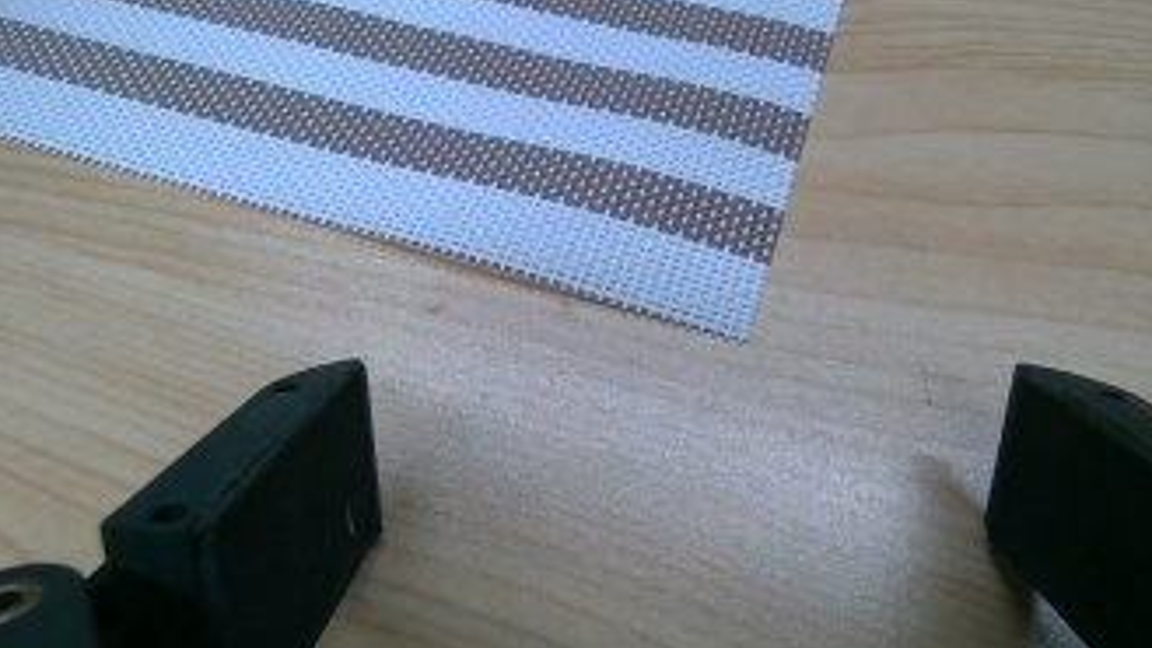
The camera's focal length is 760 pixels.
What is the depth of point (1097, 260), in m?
0.12
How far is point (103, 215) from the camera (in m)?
0.12
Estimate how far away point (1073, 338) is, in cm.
11.4
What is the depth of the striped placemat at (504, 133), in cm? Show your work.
Real size ≈ 14.2 cm
Edges: (1, 133), (803, 133)
Apparent size = 803 - 1 = 802 px
Distance from the camera = focal length × real size / apparent size = 760 × 14.2 / 802 = 13.5 cm
